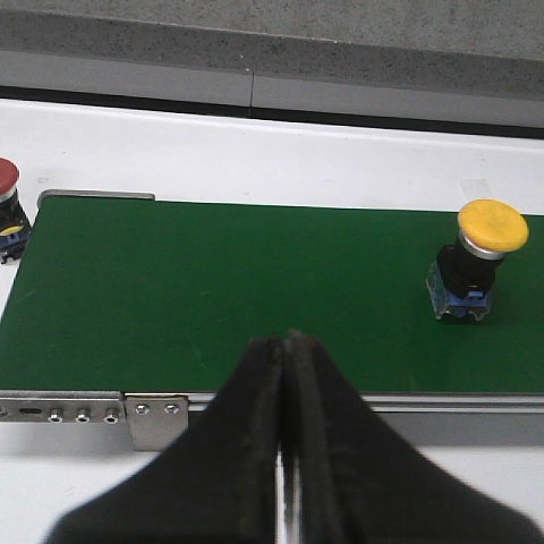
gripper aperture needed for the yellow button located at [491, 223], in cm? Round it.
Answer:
~4 centimetres.
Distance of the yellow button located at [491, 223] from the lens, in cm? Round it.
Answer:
~31 centimetres.
